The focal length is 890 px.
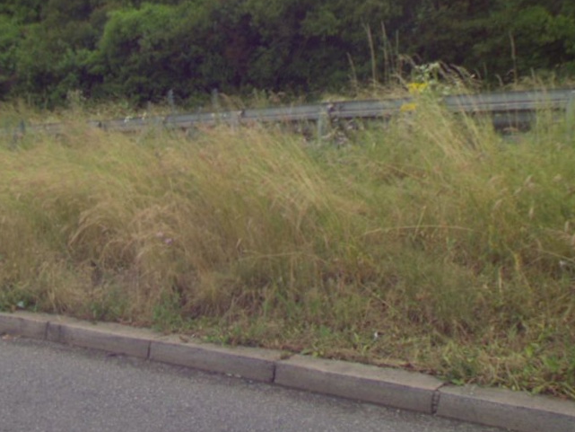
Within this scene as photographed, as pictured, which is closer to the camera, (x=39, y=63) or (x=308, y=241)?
(x=308, y=241)

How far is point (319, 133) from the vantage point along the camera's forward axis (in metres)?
9.96

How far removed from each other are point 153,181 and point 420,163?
2665mm

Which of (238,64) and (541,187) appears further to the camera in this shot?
(238,64)

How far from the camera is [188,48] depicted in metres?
28.4

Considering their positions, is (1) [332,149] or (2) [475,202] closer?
(2) [475,202]

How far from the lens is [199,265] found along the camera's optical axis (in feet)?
23.4

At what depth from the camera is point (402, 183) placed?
306 inches

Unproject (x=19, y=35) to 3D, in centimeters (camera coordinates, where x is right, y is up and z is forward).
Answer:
(-1020, 663, 3269)

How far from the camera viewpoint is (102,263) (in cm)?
735

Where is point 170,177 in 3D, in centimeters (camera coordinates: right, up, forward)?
(-109, 35, 829)

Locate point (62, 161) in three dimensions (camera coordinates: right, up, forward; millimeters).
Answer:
(-2506, 581, 9717)

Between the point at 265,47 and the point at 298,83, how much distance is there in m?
2.42

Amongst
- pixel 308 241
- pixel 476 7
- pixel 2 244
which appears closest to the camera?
pixel 308 241

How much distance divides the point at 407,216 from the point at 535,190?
2.95 ft

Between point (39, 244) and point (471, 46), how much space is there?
18.0 meters

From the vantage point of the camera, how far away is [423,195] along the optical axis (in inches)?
281

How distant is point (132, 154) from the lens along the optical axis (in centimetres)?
940

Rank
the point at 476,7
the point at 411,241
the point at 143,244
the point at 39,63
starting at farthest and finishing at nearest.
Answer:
the point at 39,63
the point at 476,7
the point at 143,244
the point at 411,241

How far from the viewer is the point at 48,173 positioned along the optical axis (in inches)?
342

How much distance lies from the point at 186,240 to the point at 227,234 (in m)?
1.19

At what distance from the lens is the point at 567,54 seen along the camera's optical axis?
23.5 meters

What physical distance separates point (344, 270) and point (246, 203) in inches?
46.9
